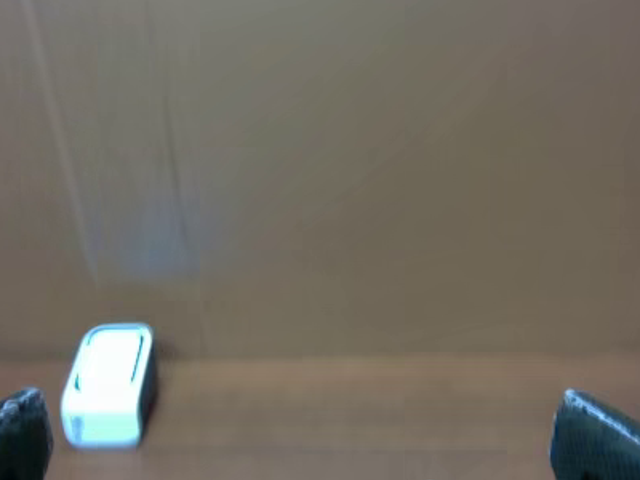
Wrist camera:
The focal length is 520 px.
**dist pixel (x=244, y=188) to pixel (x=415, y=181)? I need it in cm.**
20.5 centimetres

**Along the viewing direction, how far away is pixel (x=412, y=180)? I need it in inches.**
24.4 inches

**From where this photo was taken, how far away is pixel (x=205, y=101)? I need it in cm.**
57.9 centimetres

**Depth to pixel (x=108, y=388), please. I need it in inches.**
23.3 inches

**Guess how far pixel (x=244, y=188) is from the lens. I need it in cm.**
62.7 centimetres

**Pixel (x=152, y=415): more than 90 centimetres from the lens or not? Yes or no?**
no

